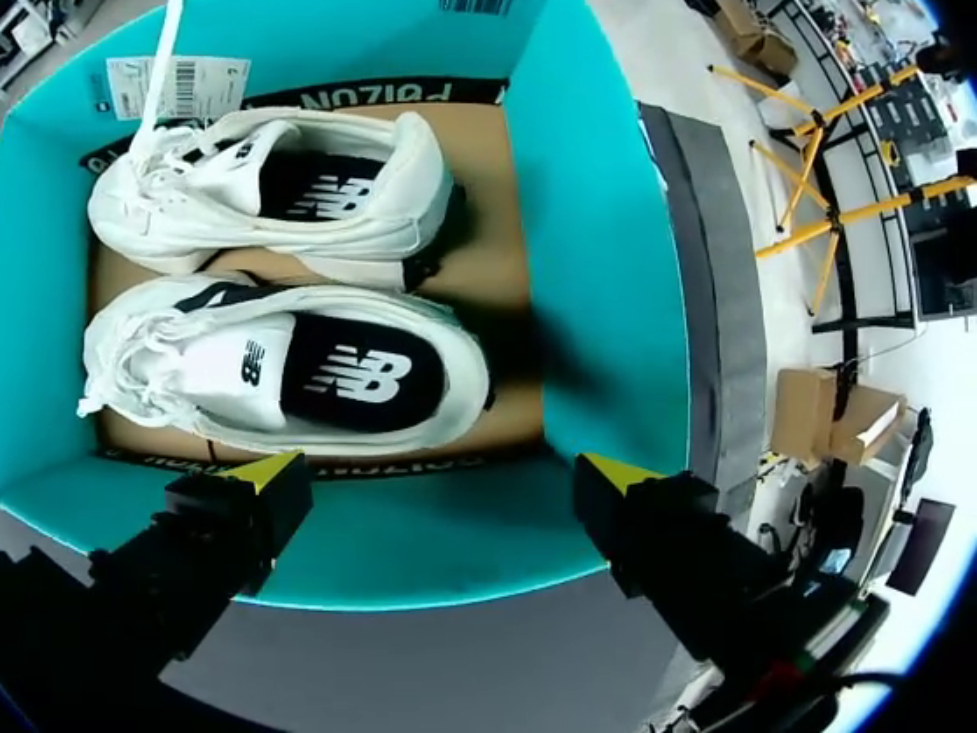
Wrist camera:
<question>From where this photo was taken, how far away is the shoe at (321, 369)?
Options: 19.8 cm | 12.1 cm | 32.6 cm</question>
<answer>19.8 cm</answer>
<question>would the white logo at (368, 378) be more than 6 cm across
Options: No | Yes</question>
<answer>No</answer>
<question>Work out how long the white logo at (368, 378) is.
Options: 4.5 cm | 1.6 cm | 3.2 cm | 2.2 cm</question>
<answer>4.5 cm</answer>
